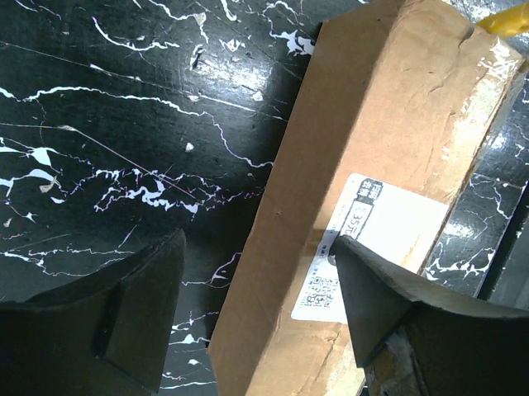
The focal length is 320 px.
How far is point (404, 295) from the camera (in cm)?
8.1
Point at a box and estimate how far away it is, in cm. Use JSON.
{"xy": [407, 86], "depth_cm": 13.3}
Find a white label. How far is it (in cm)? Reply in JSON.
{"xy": [395, 222], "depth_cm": 15.4}
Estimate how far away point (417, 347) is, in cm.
7.3
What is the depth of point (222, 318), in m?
0.215
